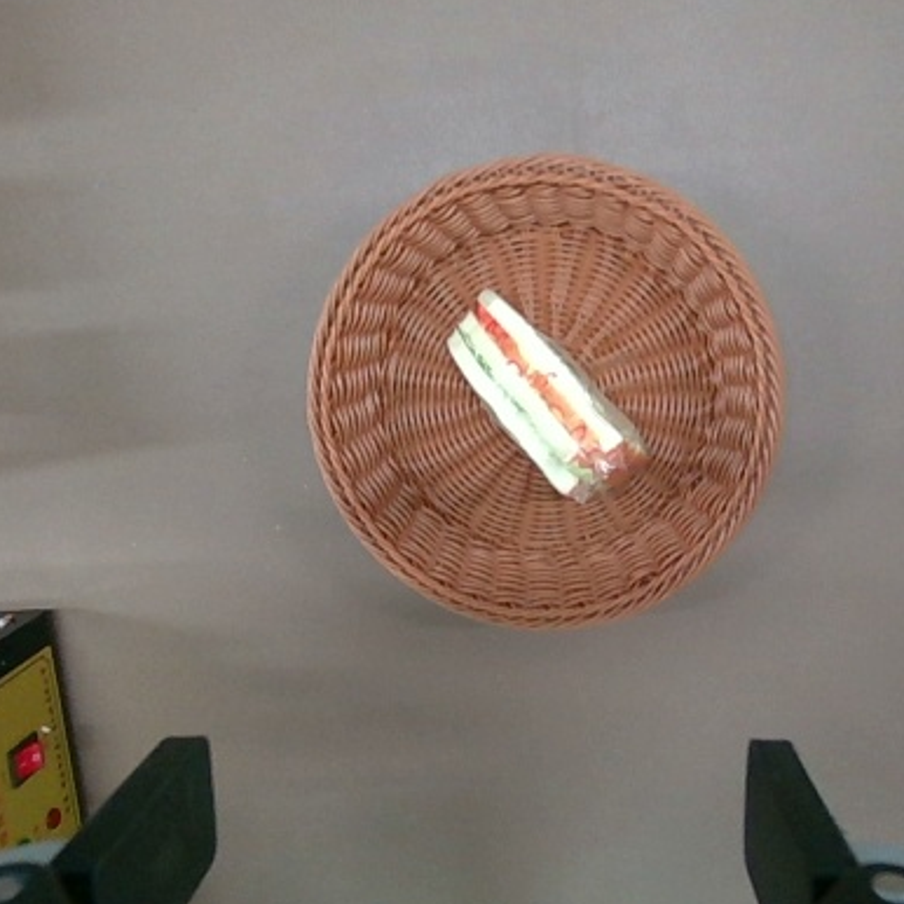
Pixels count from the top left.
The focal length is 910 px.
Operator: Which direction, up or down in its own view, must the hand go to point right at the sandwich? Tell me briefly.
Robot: Looks like up.
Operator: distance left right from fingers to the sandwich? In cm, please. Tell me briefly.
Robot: Approximately 0.9cm to the right.
